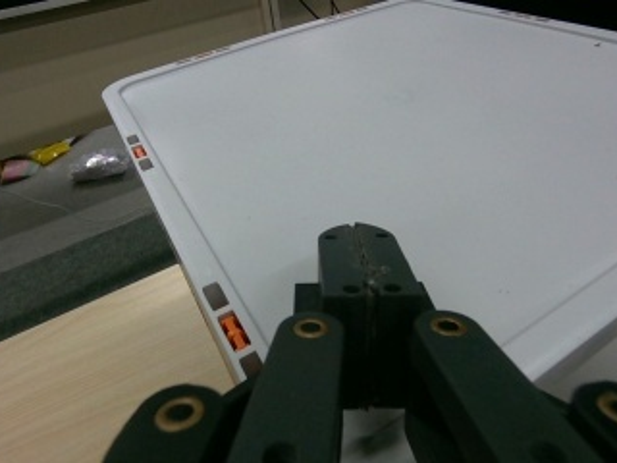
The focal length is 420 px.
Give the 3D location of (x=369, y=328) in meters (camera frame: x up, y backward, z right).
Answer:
(-0.018, -0.077, 0.011)

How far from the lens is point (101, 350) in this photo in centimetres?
31.7

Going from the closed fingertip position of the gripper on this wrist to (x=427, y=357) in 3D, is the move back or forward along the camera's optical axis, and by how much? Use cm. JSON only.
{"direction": "back", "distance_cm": 5.0}

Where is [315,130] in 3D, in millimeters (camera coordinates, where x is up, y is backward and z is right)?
(42, -173, 3)

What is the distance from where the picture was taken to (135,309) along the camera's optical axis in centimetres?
34.3

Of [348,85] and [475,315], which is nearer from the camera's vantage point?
[475,315]

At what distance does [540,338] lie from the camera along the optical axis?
0.280 ft

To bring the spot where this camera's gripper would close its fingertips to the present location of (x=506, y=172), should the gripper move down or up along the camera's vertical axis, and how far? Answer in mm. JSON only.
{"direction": "up", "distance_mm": 27}

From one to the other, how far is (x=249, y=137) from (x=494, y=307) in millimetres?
121

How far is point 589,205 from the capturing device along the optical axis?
12.0cm

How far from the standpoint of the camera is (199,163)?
165mm

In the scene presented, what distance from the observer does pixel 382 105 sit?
0.182 m

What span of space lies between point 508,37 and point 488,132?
101 mm

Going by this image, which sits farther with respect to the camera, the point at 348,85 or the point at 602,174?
the point at 348,85

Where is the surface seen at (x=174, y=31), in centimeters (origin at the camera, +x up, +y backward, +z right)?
(61.4, -129.3, -41.1)

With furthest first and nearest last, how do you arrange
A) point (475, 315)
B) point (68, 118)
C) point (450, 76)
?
point (68, 118)
point (450, 76)
point (475, 315)

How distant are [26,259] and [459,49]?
5.142ft

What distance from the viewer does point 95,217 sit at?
1528mm

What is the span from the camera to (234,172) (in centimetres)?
15.7

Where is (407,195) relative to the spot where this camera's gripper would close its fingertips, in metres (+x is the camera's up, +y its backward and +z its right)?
(0.019, -0.021, 0.019)

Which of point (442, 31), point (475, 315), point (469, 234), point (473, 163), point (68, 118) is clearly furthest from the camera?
point (68, 118)

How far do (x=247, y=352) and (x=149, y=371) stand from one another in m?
0.248

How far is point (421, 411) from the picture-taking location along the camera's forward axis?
69mm

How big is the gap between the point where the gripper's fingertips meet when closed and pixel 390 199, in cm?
3.1

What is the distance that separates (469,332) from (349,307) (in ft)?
0.069

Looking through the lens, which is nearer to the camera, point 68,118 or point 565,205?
point 565,205

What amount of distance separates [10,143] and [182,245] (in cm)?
150.2
